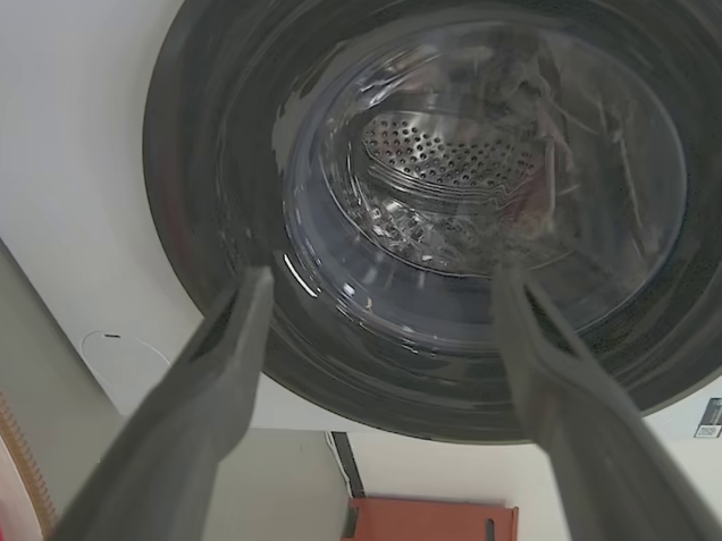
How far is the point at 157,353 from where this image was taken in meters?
0.591

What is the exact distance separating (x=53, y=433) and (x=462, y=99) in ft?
1.807

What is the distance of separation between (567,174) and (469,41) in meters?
0.139

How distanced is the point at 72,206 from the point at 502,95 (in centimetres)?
36.5

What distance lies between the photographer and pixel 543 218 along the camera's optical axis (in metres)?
0.446

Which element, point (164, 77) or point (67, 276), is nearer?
point (164, 77)

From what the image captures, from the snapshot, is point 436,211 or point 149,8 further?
point 436,211

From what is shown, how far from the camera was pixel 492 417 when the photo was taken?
514mm

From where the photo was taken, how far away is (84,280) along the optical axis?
0.534 m

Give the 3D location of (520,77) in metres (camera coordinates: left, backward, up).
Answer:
(-0.108, -0.356, 0.132)

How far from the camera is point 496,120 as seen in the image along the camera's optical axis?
394 millimetres

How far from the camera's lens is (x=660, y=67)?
306mm

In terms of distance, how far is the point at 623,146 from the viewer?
0.368 m

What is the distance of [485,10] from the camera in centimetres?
30.6

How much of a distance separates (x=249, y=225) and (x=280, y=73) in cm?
12.5

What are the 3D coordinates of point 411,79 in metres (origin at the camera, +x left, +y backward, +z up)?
(-0.035, -0.370, 0.134)

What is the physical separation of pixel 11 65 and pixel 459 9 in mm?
319

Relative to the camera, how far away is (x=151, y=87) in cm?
34.2

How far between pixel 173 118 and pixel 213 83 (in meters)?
0.039

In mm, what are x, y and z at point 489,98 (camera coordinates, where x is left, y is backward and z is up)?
(-92, -378, 124)
